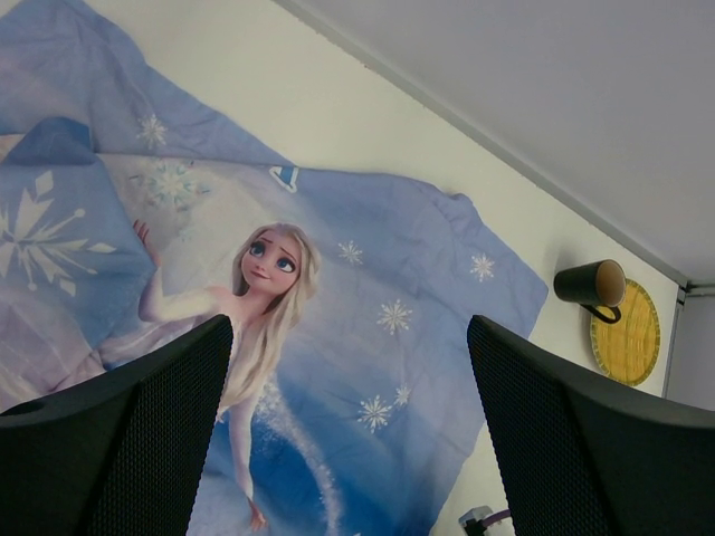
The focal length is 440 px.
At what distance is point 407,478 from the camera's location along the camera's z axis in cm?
52.1

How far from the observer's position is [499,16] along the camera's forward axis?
1.521 ft

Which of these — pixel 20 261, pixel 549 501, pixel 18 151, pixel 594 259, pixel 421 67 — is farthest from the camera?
pixel 594 259

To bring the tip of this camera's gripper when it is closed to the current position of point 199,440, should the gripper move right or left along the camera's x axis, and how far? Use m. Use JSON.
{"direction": "left", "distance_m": 0.040}

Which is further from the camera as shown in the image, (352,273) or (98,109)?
(352,273)

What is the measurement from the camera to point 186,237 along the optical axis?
443 mm

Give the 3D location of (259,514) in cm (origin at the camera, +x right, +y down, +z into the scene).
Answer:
(-10.0, 24.7, 44.1)

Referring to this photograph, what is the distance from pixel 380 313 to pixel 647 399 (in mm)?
449

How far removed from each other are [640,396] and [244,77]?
50.9 cm

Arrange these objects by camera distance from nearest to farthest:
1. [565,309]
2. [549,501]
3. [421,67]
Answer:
[549,501] < [421,67] < [565,309]

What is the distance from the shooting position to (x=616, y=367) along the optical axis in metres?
0.711

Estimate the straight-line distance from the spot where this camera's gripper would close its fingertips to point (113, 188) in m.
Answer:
0.281

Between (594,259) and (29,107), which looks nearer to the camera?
(29,107)

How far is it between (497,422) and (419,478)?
45.8 centimetres

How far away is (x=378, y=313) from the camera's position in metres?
0.525

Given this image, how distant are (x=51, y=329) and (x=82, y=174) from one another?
0.142 meters

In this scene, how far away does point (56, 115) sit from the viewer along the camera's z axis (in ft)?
1.332

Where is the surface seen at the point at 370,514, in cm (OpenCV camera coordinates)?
(1.3, 28.0, 49.9)

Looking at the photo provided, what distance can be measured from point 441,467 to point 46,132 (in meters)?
0.553

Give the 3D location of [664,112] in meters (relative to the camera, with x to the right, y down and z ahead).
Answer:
(0.359, -0.186, 0.510)

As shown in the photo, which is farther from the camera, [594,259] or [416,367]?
[594,259]

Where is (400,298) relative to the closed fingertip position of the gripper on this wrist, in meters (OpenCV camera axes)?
(0.055, 0.017, 0.392)

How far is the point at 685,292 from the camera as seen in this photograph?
0.879 m

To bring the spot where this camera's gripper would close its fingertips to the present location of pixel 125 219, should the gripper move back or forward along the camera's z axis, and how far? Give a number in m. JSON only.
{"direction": "forward", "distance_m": 0.196}

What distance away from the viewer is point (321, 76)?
536 mm

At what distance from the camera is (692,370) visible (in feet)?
2.730

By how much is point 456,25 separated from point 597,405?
1.706 feet
